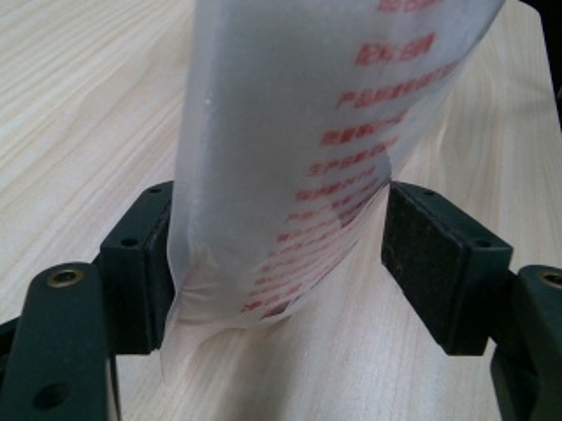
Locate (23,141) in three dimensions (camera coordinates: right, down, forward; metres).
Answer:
(-0.123, -0.033, 0.175)

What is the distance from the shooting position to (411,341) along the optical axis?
14.7 centimetres

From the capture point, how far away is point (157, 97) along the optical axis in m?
0.212

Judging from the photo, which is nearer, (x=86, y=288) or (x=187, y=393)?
(x=86, y=288)

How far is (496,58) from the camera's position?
1.030 feet

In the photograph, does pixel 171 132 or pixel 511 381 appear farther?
pixel 171 132

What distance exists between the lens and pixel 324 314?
0.148 meters

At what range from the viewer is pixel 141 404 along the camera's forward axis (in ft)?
0.386

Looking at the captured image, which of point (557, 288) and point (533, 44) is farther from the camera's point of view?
point (533, 44)

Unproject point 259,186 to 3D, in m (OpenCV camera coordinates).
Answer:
(-0.005, -0.005, 0.079)

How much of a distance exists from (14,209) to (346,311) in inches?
5.56

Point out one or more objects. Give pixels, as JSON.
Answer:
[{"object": "bag", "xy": [311, 148]}]

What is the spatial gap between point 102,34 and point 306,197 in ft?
0.749

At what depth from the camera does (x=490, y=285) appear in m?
0.076

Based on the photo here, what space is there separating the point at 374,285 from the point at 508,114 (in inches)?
7.13

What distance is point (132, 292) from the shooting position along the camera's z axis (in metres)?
0.072

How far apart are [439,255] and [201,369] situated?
0.088 metres

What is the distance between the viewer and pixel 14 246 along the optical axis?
142 millimetres
